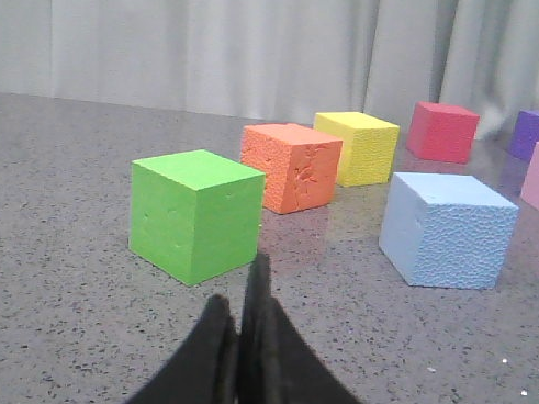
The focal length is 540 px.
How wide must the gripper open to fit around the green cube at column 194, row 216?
8.2 cm
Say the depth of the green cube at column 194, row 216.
30.2 cm
